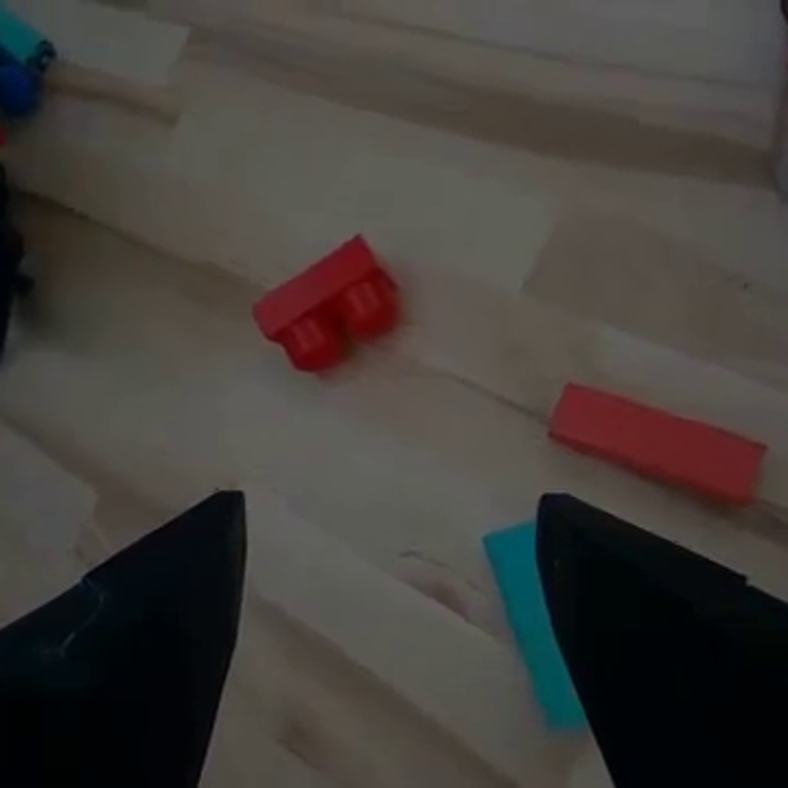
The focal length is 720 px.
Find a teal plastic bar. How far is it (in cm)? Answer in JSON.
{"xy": [530, 624], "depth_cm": 27.9}
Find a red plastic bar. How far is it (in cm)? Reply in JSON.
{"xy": [655, 441], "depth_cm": 27.6}
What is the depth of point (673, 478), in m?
0.27
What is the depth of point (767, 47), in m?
0.30
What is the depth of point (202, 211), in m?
0.41
